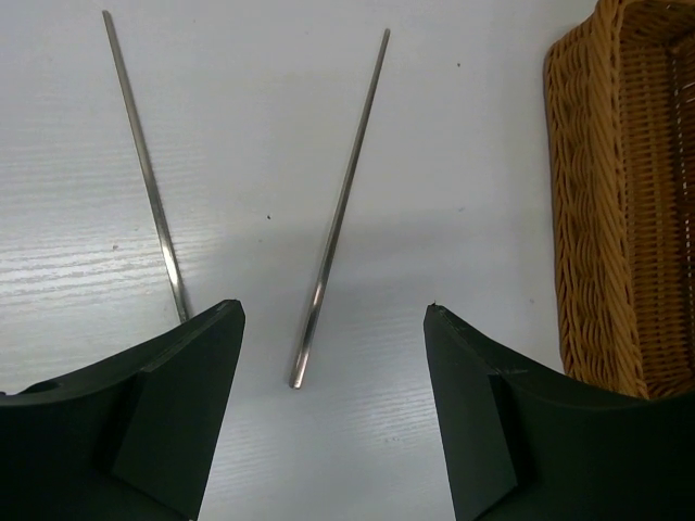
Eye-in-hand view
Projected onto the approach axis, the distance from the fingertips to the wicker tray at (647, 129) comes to 0.209 m.
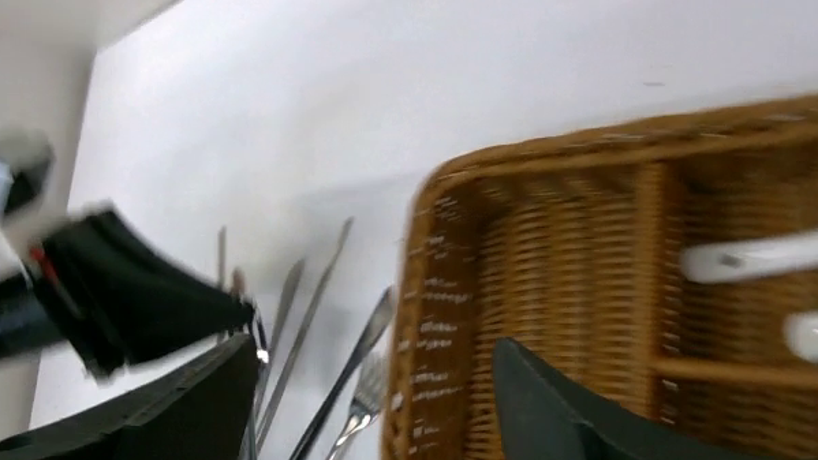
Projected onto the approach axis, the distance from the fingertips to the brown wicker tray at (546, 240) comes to 0.130 m.
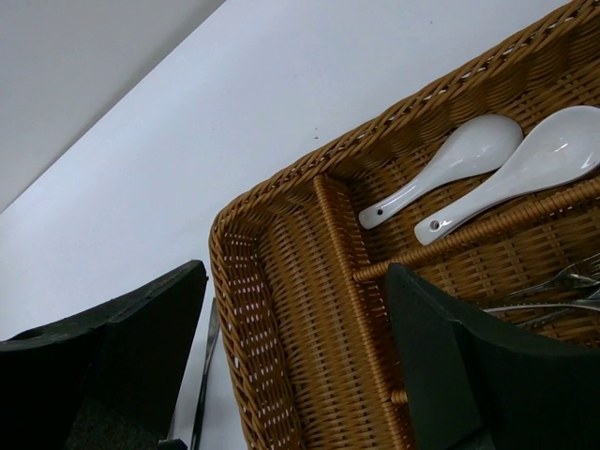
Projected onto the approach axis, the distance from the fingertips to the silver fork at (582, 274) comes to 0.041 m.
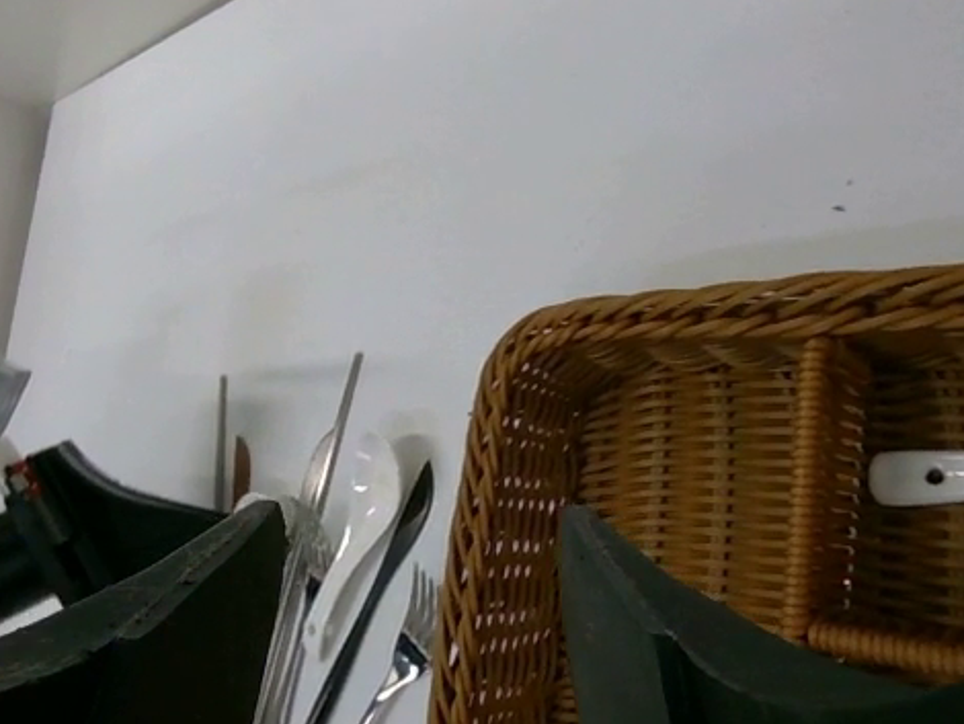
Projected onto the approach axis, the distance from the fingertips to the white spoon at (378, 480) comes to 0.159 m.
